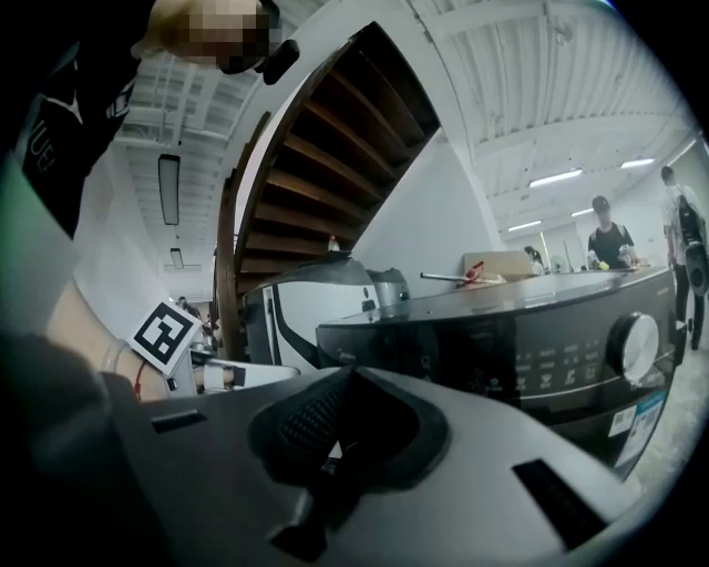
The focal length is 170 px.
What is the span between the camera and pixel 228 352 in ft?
3.83

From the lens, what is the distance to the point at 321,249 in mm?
1813

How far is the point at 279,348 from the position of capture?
2.069ft

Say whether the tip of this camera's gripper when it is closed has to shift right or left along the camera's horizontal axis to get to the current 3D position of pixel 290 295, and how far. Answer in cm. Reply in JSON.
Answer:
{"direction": "left", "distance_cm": 25.1}

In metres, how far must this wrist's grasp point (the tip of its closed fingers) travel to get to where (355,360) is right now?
0.17

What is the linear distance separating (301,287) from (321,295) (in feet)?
0.28

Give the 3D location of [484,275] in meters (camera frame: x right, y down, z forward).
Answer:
(0.745, -0.063, 0.830)

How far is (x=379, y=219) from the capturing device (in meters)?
1.81

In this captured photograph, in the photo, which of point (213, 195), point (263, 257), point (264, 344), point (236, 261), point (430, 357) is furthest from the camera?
point (213, 195)

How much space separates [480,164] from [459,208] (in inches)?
62.13

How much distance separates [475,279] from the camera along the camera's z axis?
2.664 ft

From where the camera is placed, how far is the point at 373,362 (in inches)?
9.20

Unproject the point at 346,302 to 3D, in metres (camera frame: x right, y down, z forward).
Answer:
(-0.040, 0.066, 0.642)

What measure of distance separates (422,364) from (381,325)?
76mm

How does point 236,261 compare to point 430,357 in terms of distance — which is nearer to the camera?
point 430,357

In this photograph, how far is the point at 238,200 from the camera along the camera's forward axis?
129.0cm

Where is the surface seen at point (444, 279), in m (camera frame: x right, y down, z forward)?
(0.531, -0.038, 0.935)

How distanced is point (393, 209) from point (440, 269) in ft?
2.66

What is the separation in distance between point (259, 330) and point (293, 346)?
0.24 m

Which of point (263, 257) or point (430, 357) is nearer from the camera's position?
point (430, 357)

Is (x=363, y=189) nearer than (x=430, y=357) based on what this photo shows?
No

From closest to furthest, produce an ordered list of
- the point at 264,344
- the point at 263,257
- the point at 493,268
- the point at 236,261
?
the point at 264,344 < the point at 493,268 < the point at 236,261 < the point at 263,257

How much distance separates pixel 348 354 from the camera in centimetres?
27.0

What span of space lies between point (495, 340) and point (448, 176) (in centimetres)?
188.1

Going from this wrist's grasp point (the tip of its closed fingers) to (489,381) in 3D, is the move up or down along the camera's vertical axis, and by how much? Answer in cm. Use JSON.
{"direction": "down", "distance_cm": 4.9}

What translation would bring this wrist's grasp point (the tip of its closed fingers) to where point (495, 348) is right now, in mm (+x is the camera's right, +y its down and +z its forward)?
(148, 10, 28)

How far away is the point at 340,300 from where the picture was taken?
0.63 meters
